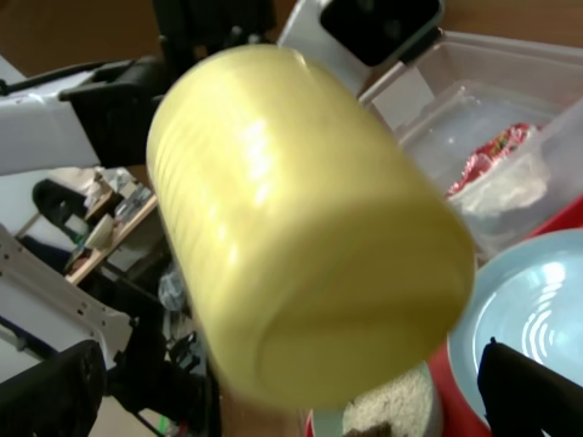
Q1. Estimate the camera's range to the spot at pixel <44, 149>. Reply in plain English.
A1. The spot at pixel <44, 149> lies at roughly 25.4 centimeters from the camera.

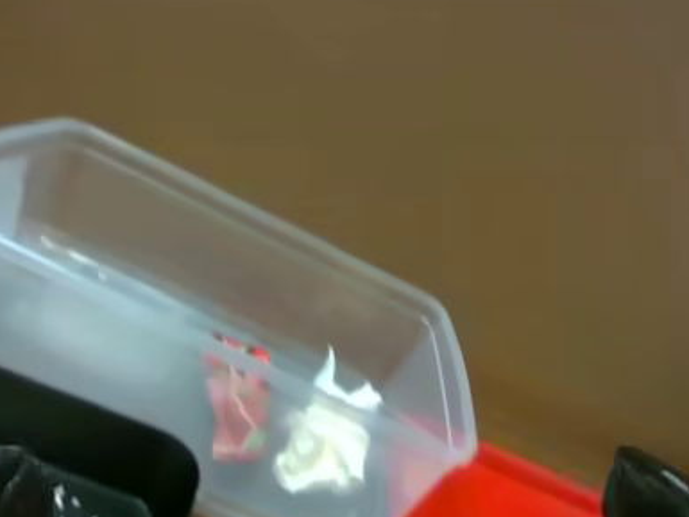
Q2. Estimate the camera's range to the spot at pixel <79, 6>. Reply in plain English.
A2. The spot at pixel <79, 6> lies at roughly 53.1 centimeters from the camera.

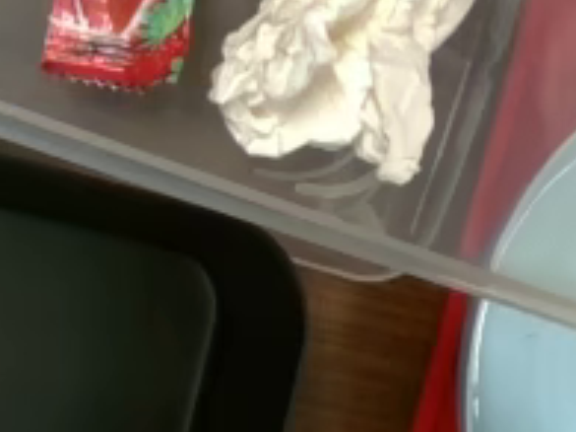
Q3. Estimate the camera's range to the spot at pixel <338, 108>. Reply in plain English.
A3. The spot at pixel <338, 108> lies at roughly 22.5 centimeters from the camera.

